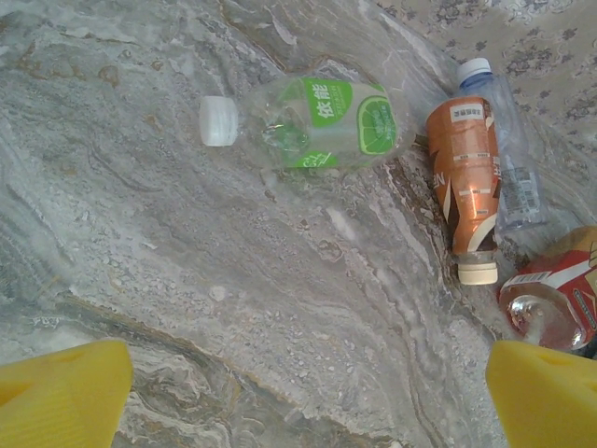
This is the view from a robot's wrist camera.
(1) Which way would a fan aimed from the red-label bottle at (555,299) at the orange bottle at (465,182) push the air, left or right as seen by the camera?
Solution: left
(2) If the red-label bottle at (555,299) were nudged slightly to the right from the camera's view, would the red-label bottle at (555,299) and the green-label bottle at (308,121) end up further apart or closer together?
Solution: further apart
(3) If a tool must reach the orange bottle at (465,182) from the side not facing the green-label bottle at (308,121), is that right or left, from the camera's view?
Solution: right
